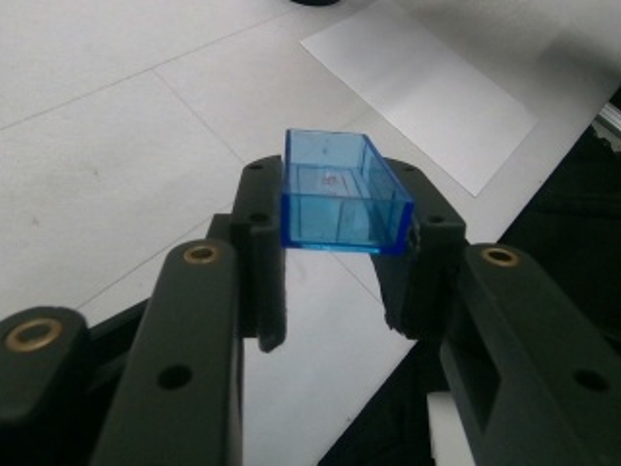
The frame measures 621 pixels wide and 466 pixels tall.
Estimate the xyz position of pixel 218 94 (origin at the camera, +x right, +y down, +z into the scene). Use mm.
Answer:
(-52, -78, 234)

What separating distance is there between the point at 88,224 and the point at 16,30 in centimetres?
12.3

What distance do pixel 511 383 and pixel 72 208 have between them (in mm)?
181

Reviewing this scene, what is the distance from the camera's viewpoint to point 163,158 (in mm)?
205

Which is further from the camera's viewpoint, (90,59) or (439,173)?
(439,173)

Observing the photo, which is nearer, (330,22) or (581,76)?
(330,22)

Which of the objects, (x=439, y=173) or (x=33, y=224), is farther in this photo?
(x=439, y=173)

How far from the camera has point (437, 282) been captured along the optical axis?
9.3 cm

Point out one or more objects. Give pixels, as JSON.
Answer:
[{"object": "blue transparent cap", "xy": [338, 195]}]

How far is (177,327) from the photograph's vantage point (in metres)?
0.06

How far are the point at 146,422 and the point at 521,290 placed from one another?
0.200ft

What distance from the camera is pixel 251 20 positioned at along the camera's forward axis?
0.27m

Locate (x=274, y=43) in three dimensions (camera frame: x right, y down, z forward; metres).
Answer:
(-0.023, -0.120, 0.266)

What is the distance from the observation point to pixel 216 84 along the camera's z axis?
0.24 meters

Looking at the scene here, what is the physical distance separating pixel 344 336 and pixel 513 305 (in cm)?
12.7

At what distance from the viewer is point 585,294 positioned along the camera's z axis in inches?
9.55

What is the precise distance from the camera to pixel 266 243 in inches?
3.35

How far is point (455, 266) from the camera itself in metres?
0.09
